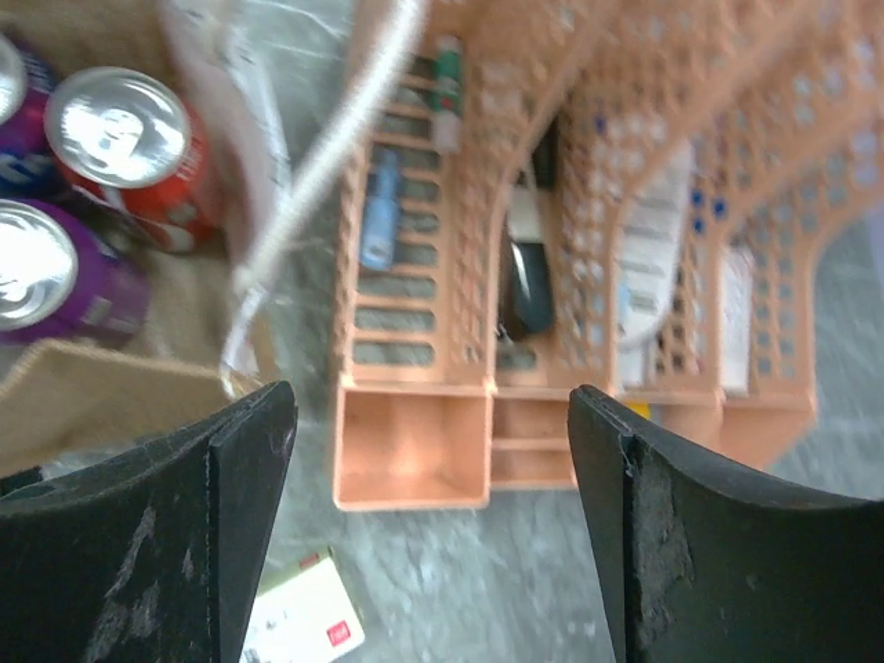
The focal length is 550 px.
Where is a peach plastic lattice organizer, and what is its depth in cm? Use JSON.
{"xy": [446, 420], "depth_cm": 37.3}
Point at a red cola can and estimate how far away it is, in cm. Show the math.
Pixel: (130, 145)
Edges: (101, 205), (181, 100)
Apparent span = √((181 - 101)² + (205 - 100)²) = 132 px
Real span ≈ 6.0 cm
Distance from the camera = focal length × real span / apparent span = 550 × 6.0 / 132 = 25.0 cm
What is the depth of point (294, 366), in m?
0.36
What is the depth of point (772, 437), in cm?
40.5
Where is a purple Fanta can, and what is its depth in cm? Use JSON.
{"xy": [29, 173], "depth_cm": 25.4}
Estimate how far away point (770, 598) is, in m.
0.06
